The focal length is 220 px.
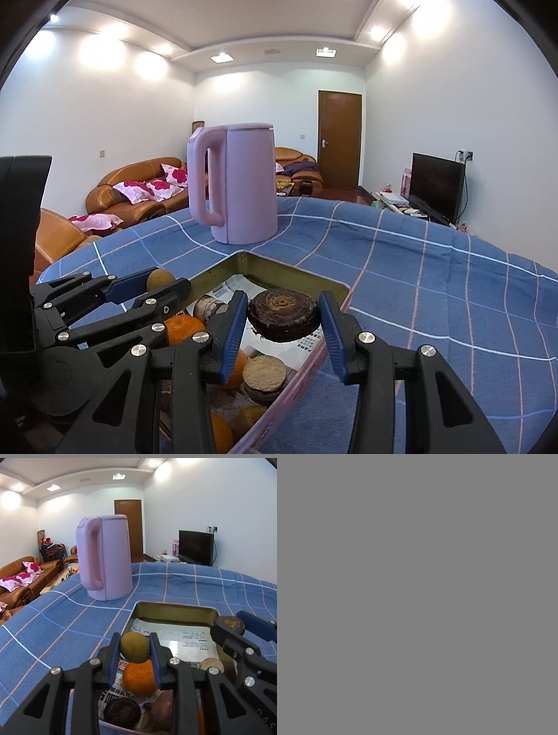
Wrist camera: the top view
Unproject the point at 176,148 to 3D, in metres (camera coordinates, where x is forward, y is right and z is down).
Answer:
(3.358, -1.950, -1.707)

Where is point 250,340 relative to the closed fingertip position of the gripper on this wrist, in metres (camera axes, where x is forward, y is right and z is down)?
(0.064, -0.031, 0.062)

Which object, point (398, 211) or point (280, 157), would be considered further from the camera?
point (280, 157)

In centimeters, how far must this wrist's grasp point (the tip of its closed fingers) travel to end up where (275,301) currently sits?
1.4

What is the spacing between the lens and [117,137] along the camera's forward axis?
6.452 ft

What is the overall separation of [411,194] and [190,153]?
2.079m

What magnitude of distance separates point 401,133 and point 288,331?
9.416ft

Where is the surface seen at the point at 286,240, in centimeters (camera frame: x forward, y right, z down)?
(39.5, 1.0, 0.0)

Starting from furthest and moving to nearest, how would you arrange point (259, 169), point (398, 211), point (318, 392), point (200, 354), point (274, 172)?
point (398, 211), point (274, 172), point (259, 169), point (318, 392), point (200, 354)

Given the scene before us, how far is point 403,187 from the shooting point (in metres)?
1.994

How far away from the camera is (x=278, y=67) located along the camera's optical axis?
10.648ft

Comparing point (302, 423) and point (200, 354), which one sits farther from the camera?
point (302, 423)

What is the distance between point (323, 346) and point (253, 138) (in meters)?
0.309

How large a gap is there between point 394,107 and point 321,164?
1.981 metres

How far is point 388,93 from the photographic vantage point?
7.601 ft

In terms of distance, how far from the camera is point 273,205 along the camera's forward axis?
399 mm

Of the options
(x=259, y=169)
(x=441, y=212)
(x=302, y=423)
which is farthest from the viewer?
(x=441, y=212)

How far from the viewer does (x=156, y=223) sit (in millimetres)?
392

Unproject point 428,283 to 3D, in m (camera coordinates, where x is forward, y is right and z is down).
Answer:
(0.259, 0.218, 0.064)

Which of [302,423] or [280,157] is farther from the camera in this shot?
[280,157]

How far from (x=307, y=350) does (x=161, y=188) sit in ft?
8.353

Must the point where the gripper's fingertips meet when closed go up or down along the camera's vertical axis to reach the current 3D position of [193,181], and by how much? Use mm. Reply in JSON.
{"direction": "up", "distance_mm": 125}

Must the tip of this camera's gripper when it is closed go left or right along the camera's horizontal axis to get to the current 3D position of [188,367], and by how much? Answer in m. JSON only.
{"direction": "left", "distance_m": 0.031}

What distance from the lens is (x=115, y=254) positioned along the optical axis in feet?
0.967

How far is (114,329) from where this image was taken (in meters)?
0.076

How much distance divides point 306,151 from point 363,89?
71.70 inches

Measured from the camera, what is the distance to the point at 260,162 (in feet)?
1.124
